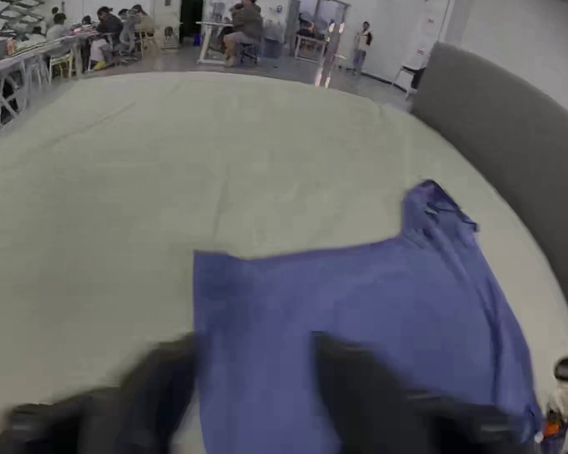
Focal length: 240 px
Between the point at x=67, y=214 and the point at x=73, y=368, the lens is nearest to the point at x=73, y=368.
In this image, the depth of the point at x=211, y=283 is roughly 25 cm.
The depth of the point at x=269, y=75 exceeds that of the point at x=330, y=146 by 271 cm.
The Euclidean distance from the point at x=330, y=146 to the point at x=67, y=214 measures 57 cm.
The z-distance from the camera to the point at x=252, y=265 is 28 cm.
